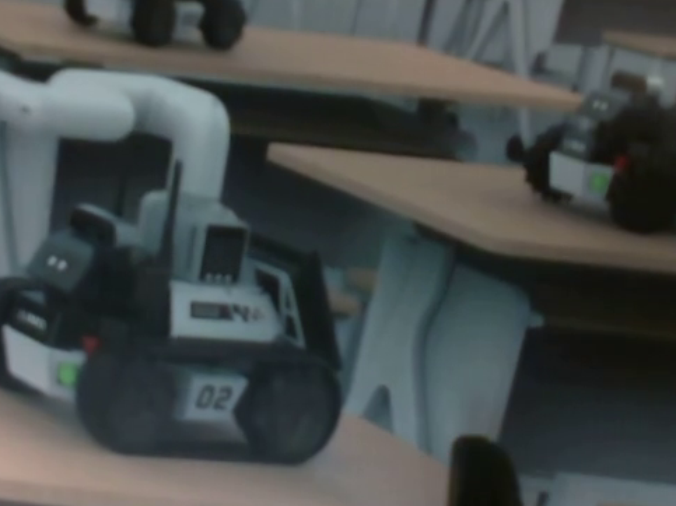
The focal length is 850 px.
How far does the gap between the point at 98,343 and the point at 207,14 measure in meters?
0.055

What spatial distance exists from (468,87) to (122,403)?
74mm

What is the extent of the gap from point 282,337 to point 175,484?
3.1 centimetres

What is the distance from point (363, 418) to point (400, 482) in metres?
0.011

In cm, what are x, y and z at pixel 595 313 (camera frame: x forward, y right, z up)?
(12.0, 3.6, -0.9)

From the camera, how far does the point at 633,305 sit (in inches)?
4.68

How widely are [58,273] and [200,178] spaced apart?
0.029m

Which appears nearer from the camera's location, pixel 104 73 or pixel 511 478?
pixel 511 478

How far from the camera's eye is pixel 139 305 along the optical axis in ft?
0.441

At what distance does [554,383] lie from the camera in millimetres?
122

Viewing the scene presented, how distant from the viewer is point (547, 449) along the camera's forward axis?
0.406 ft

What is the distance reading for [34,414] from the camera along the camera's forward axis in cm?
14.3

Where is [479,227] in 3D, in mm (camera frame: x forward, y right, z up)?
(119, 20, 4)

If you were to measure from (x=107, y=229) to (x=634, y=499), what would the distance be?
0.089m

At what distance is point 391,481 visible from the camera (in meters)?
0.129

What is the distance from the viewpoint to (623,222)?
118 mm

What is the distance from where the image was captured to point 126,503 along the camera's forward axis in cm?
13.7

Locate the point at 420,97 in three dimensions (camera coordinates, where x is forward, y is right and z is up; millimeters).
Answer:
(123, 12, 22)

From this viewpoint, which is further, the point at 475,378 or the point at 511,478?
the point at 475,378

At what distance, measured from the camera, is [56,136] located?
0.134 metres
